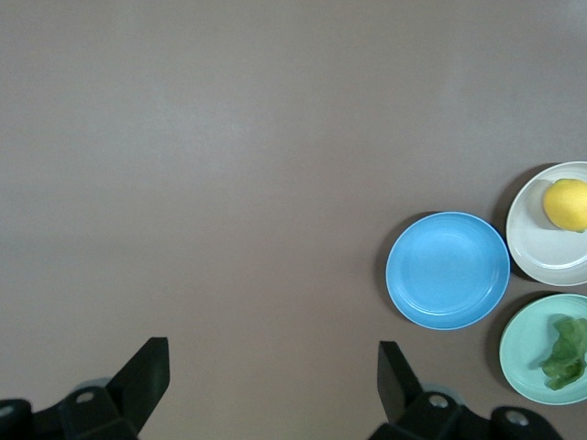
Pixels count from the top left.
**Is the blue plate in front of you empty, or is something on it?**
The blue plate is empty.

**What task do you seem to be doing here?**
Arranging food items on plates

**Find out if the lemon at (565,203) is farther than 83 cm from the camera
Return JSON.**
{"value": false}

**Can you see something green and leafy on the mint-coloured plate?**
Yes, a green leafy item is on the mint-coloured plate.

